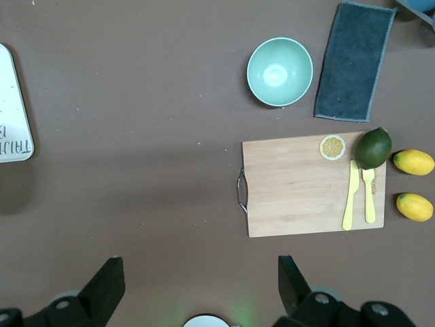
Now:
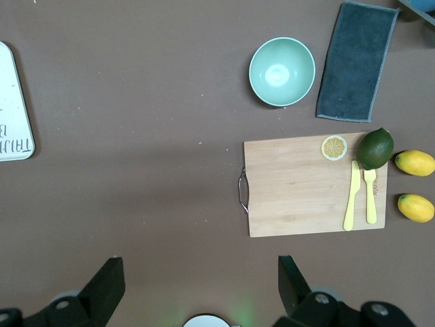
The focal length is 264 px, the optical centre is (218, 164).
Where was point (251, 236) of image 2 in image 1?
[250, 236]
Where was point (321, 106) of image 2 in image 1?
[319, 106]
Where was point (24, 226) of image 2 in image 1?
[23, 227]
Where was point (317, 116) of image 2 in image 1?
[315, 115]
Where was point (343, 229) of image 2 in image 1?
[342, 228]
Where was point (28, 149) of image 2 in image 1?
[27, 150]
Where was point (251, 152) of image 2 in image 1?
[249, 152]
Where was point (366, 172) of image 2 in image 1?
[364, 172]
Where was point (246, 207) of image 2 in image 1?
[245, 207]
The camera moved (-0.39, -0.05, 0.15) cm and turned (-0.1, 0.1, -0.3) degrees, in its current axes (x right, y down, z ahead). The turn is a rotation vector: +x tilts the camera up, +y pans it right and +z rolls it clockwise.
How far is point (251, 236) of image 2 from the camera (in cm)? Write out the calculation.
Same point in image 1: (250, 236)
Lens distortion: small
Corrected for the turn = (250, 236) rotated by (0.1, -0.1, 0.3) degrees = (249, 236)
Disparity in x = 249 - 251 = -2 px, too small to triangulate
Depth by eye ≈ 64.8 cm
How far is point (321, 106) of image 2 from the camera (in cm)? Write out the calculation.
Same point in image 1: (319, 106)
Lens distortion: small
Corrected for the turn = (319, 106) rotated by (0.1, -0.1, 0.3) degrees = (319, 106)
Disparity in x = 319 - 321 = -2 px, too small to triangulate
Depth by eye ≈ 58.4 cm
